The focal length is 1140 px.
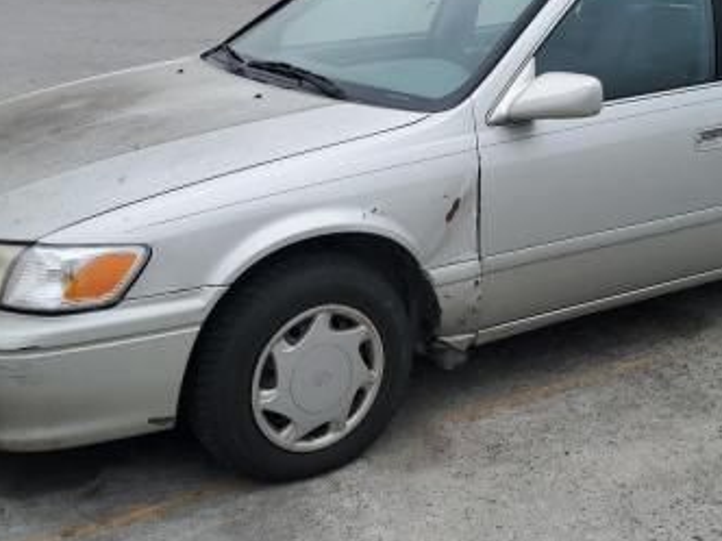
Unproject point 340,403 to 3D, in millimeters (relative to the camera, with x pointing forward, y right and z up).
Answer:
(3293, -58, -379)

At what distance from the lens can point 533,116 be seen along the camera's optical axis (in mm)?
3333

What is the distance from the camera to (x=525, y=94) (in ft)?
11.0

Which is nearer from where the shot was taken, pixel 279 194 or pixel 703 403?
pixel 279 194

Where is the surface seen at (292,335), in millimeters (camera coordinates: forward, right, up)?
(3180, -189, -180)

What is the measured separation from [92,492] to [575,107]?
1777 mm

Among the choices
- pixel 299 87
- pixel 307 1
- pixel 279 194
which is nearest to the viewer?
pixel 279 194

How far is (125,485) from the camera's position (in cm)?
332

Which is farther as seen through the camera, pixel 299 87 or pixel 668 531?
pixel 299 87

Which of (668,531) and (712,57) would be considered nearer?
(668,531)

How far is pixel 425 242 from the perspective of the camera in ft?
10.9

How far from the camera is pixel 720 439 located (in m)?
3.56

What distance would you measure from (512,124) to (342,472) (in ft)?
3.78

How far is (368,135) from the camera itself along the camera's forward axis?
10.7 ft

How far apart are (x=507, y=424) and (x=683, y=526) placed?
0.73 meters

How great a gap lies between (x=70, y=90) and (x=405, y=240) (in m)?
1.58

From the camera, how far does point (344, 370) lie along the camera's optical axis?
3274 millimetres

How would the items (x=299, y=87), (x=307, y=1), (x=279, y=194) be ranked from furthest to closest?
1. (x=307, y=1)
2. (x=299, y=87)
3. (x=279, y=194)

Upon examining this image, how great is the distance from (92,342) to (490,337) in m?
1.34

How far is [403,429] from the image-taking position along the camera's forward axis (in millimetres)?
3643

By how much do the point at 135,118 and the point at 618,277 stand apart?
167 centimetres

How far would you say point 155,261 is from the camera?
2.91 meters

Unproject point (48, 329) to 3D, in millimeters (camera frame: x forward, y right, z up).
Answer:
(2837, -764, -142)
